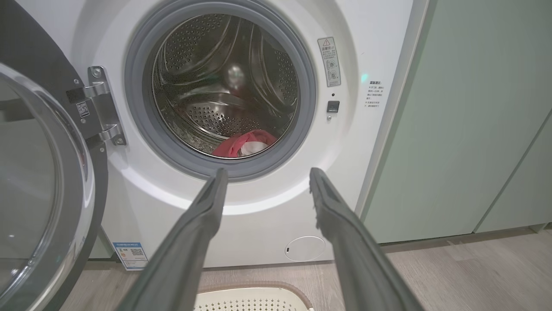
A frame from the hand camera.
**Question:** Estimate the distance from the camera to the open door near (39,194). Use cm. No need to be exact.
**Answer:** 26cm

**Question:** Estimate the distance from the camera to the spot at pixel (432,274). Use cm. No need to be exact.
**Answer:** 62cm

**Question:** Estimate the distance from the camera to the spot at pixel (483,190). Use cm. No need to be exact.
**Answer:** 56cm

